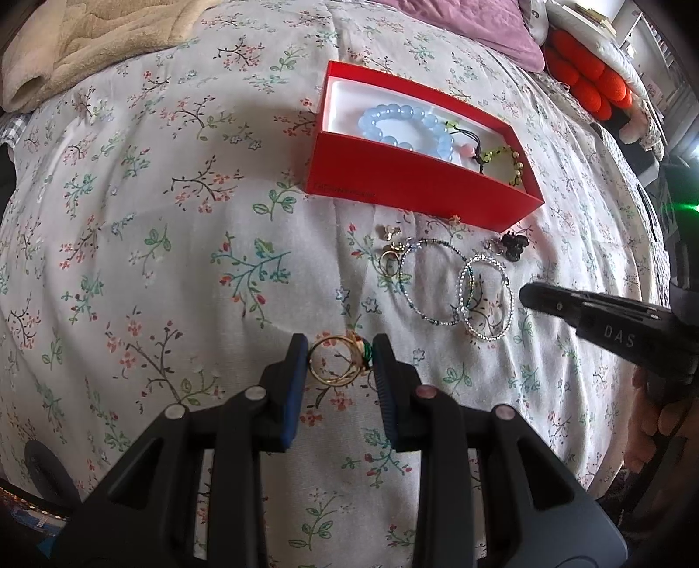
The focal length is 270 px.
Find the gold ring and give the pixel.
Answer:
(334, 359)

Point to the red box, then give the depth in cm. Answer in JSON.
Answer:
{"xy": [420, 192], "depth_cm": 17.3}

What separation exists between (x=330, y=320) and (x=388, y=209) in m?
0.092

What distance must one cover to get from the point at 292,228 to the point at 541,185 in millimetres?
307

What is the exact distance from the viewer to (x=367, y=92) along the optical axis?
174mm

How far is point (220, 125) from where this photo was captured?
0.595 ft

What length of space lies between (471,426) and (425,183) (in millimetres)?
145

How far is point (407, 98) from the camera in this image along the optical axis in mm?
180

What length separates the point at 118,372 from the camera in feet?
0.371

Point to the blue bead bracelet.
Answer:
(404,127)

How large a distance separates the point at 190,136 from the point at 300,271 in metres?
0.149

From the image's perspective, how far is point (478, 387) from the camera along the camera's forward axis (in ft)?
0.516

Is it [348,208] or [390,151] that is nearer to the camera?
[390,151]

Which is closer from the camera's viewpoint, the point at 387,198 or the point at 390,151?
the point at 390,151

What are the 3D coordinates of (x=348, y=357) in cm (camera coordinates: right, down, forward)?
(0.6, 4.6, 14.6)

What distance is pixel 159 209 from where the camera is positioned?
151mm

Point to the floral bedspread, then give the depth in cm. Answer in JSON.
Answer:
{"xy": [144, 245], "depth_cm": 14.4}

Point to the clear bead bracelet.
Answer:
(485, 297)

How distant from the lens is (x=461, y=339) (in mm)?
167

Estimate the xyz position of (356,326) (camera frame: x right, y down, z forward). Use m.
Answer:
(0.010, 0.030, 0.155)

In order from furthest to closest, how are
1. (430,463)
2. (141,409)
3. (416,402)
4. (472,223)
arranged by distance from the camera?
(472,223) > (141,409) > (416,402) > (430,463)

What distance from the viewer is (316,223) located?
0.560 ft
